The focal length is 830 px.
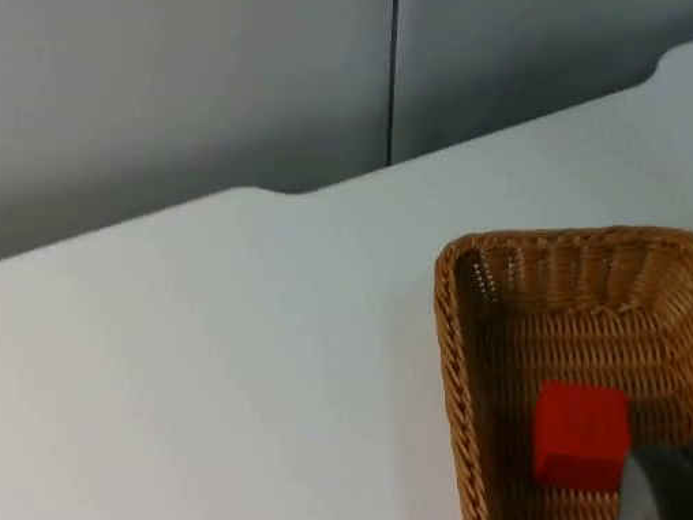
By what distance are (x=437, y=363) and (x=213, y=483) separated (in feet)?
0.58

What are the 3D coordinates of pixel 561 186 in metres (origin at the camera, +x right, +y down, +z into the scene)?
(0.183, -0.063, 0.709)

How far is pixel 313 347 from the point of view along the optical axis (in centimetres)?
61.4

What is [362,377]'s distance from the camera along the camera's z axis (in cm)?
59.8

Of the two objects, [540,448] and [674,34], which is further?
[674,34]

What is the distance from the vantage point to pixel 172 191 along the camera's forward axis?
28.21 inches

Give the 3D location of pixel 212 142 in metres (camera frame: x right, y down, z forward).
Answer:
(-0.111, -0.097, 0.693)

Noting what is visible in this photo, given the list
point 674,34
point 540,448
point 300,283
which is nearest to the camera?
point 540,448

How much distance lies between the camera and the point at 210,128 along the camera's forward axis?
68.2 centimetres

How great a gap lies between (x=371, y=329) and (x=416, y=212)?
123 mm

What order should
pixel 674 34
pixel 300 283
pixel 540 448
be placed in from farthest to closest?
pixel 674 34
pixel 300 283
pixel 540 448

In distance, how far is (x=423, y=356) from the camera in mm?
607

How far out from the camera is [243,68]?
2.133ft

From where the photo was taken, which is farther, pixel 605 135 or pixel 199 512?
pixel 605 135

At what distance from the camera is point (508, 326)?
2.005ft

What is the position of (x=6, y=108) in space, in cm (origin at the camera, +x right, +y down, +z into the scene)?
(-23.7, -10.6, 59.6)

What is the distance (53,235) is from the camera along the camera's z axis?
70.2cm

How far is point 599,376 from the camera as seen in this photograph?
1.929 feet

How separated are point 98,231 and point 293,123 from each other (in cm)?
18.3

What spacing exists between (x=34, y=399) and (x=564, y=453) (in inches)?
14.18

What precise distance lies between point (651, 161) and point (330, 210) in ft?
0.93

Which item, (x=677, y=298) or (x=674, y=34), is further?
(x=674, y=34)

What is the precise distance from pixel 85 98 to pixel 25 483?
271mm
